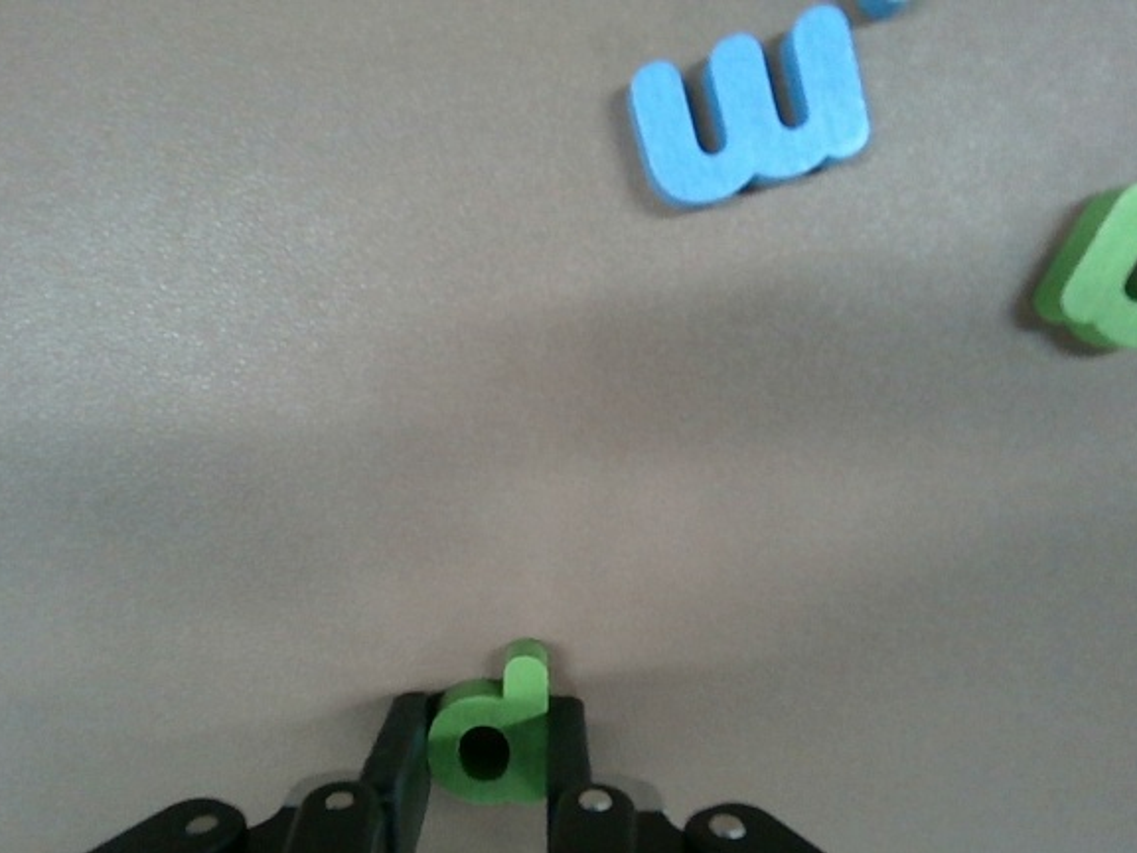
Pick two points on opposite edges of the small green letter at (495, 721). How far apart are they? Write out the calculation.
Actual size ≈ 2.2 cm
Edge pixels: (433, 721), (545, 721)
Apparent size = 545 - 433 = 112 px
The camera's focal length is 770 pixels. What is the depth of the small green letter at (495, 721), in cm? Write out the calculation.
Depth = focal length × actual size / apparent size = 770 × 2.2 / 112 = 15.1 cm
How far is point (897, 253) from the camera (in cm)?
13.6
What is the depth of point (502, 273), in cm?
13.8
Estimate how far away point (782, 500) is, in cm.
14.5
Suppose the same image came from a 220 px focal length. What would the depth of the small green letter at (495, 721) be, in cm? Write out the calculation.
Depth = focal length × actual size / apparent size = 220 × 2.2 / 112 = 4.3 cm
